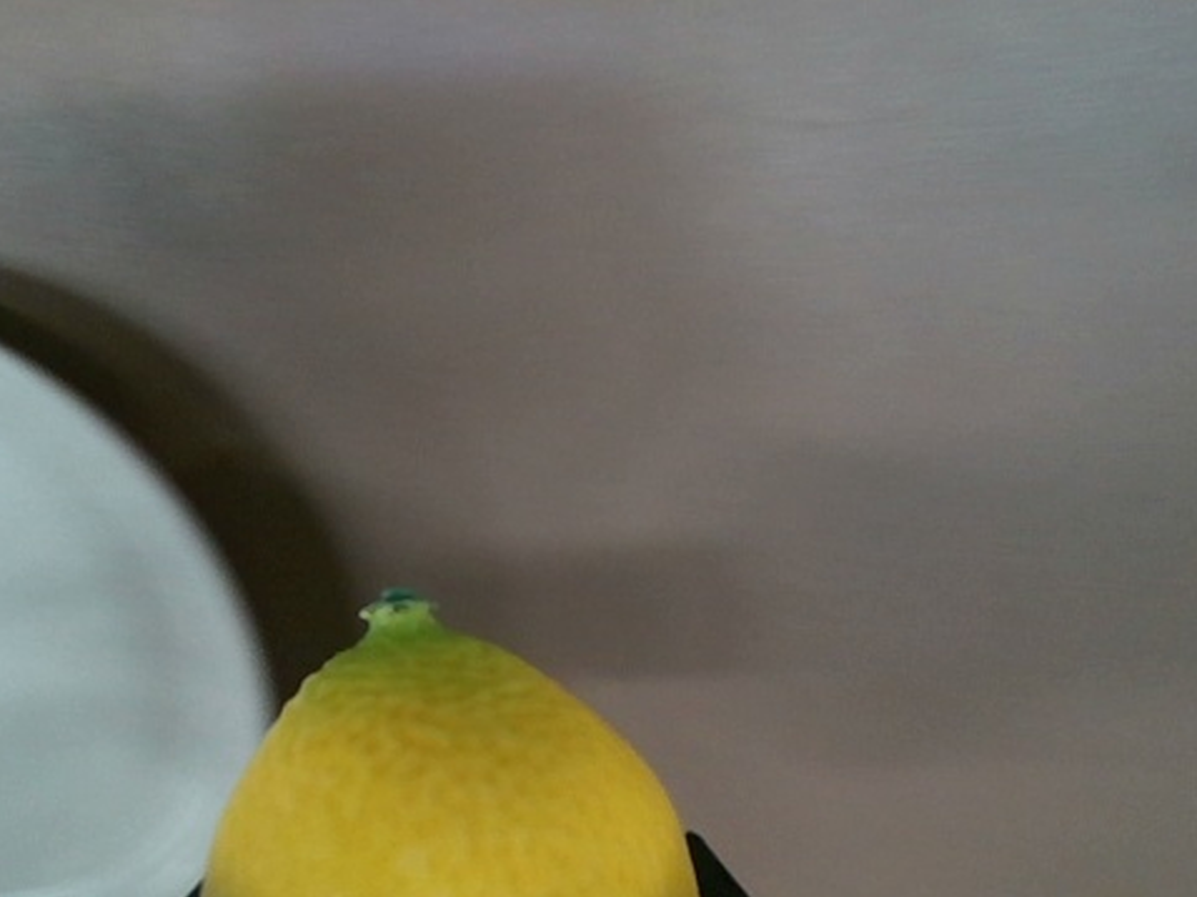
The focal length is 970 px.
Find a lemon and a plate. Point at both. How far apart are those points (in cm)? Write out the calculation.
Lemon: pixel (449, 888), depth ≈ 9.5 cm
Plate: pixel (3, 697), depth ≈ 22.9 cm
Gap in the image plane ≈ 11.9 cm
Depth gap = 22.9 - 9.5 = 13.4 cm
Straight-line distance = sqrt(gap in the image plane^2 + depth gap^2) = sqrt(11.9^2 + 13.4^2) = 17.9 cm
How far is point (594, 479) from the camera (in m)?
0.210
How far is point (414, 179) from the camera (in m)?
0.192
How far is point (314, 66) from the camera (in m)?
0.186
